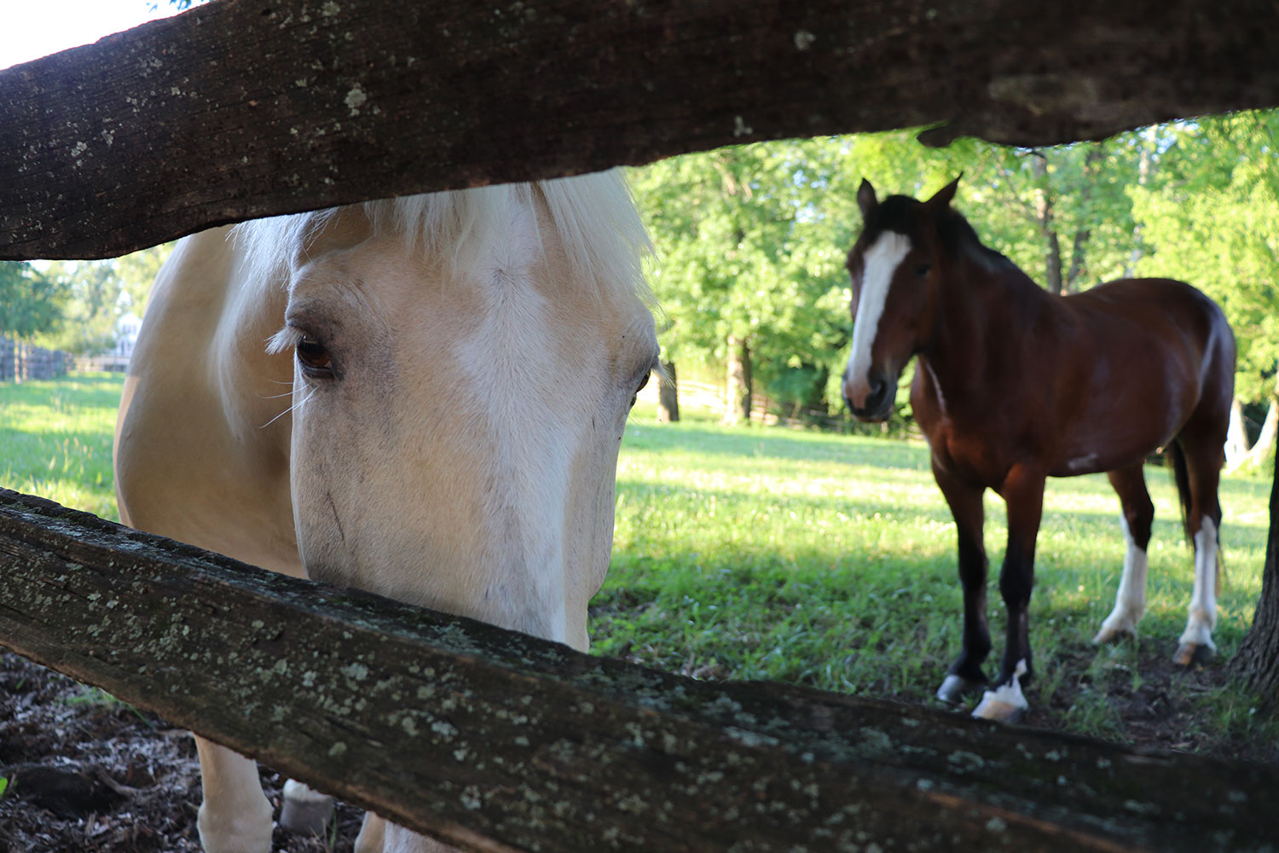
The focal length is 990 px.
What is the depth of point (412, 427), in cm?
155.2
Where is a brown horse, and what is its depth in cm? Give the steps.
Pixel: (1040, 409)
Edges: (867, 183), (1205, 655)
Span in the image = sqrt((1205 - 867)**2 + (655 - 183)**2) = 581 px
True span ~ 215.0 cm
Depth = focal length * true span / span in the image = 990 * 215.0 / 581 = 366.4 cm
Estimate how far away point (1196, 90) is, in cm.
105.9
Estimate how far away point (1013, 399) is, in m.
3.54
